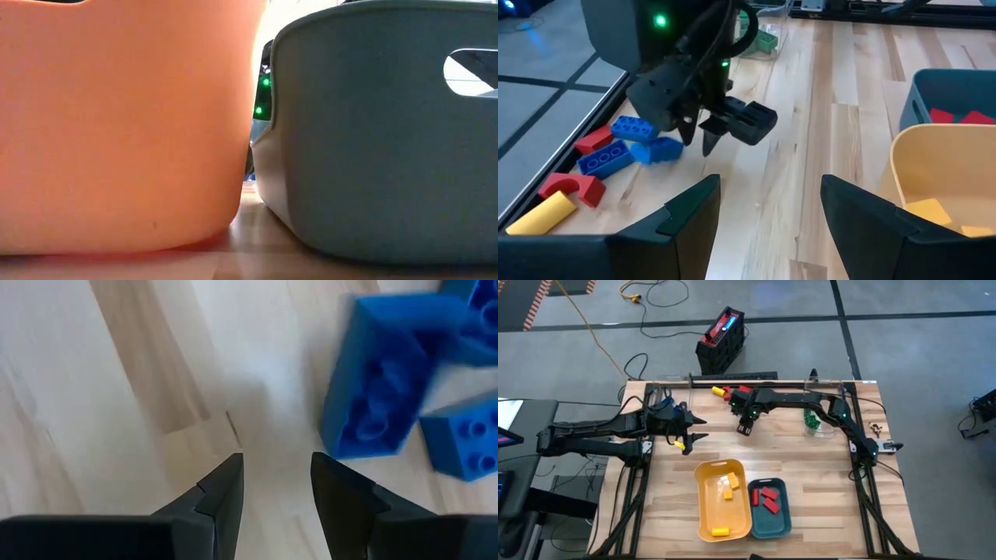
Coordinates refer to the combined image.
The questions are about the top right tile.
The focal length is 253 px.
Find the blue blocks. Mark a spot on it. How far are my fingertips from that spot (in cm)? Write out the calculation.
Where the fingertips would meet: pixel (772, 186), depth ≈ 11.0 cm
Blue blocks: pixel (624, 147), depth ≈ 35.6 cm
Ahead = object depth - fingertip depth = 35.6 - 11.0 = 24.6 cm
Right of the fingertips ≈ -18.9 cm
Down from the fingertips ≈ -1.3 cm
Straight-line distance = sqrt(ahead^2 + right^2 + down^2) = sqrt(24.6^2 + (-18.9)^2 + (-1.3)^2) = 31.0 cm
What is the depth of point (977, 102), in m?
0.364
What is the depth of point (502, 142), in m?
1.512
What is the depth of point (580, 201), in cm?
32.1
